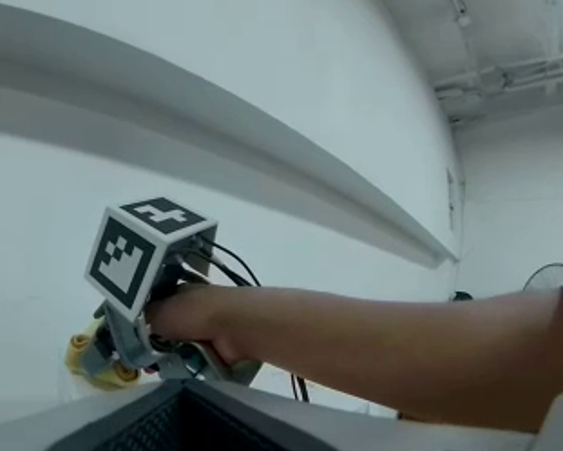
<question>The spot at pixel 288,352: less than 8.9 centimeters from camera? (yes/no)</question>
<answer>No.</answer>
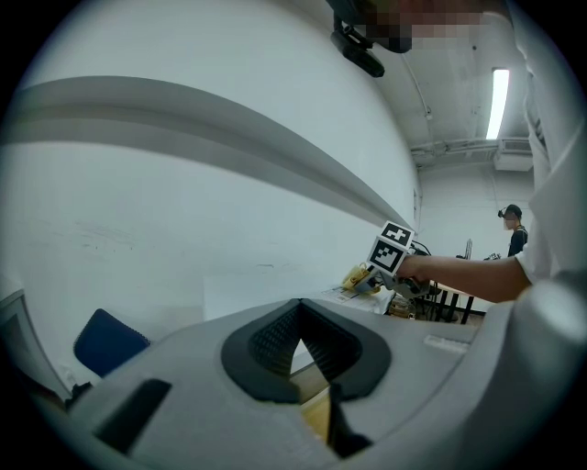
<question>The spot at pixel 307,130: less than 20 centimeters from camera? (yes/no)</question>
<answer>No.</answer>
